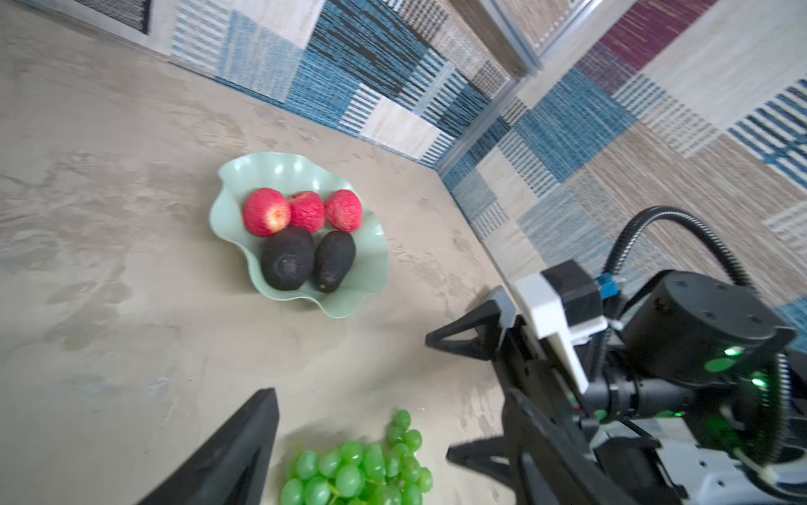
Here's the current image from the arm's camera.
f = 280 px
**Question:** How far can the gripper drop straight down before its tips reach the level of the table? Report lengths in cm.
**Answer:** Roughly 21.2 cm

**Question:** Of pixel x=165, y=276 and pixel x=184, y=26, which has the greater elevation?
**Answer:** Pixel x=184, y=26

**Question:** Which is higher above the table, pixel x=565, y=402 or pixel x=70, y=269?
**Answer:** Pixel x=565, y=402

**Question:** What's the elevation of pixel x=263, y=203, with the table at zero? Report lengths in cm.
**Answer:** Roughly 5.3 cm

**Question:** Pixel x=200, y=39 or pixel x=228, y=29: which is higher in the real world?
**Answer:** Pixel x=228, y=29

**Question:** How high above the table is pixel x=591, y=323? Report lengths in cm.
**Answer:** Roughly 24.1 cm

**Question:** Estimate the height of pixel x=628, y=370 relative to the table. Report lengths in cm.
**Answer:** Roughly 22.7 cm

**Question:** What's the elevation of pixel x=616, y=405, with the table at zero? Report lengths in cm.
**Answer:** Roughly 20.9 cm

